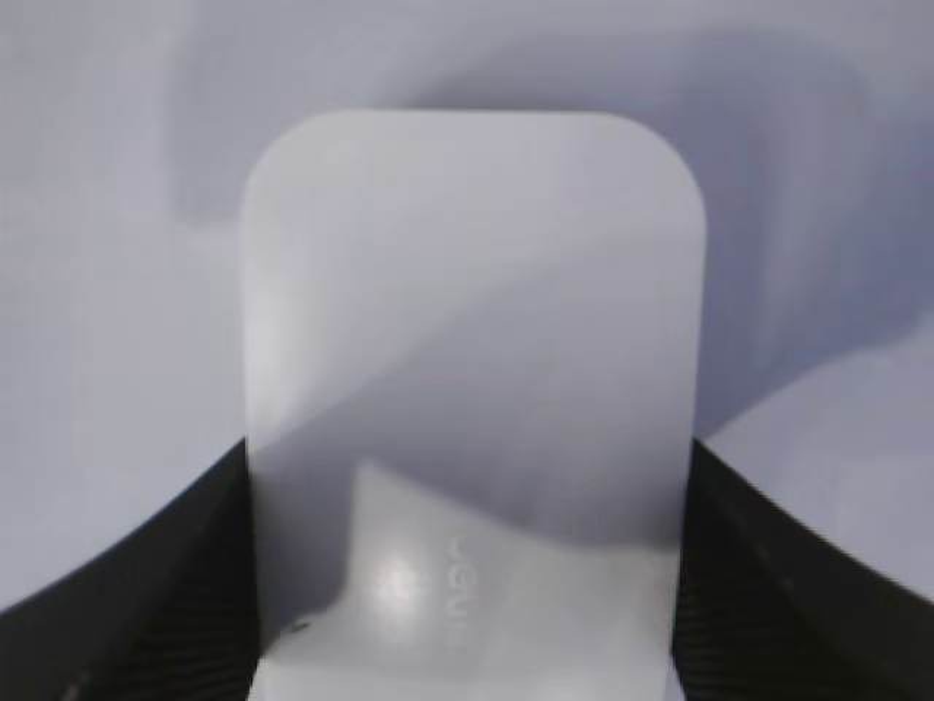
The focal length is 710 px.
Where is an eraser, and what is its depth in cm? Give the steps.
Pixel: (467, 323)
Endpoints: (245, 405), (693, 405)
Apparent span = 693 - 245 = 448 px
Real span: about 6.1 cm
Distance = focal length * real span / apparent span = 710 * 6.1 / 448 = 9.7 cm
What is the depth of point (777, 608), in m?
0.075
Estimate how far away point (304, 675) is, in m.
0.106
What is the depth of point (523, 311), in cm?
9.5
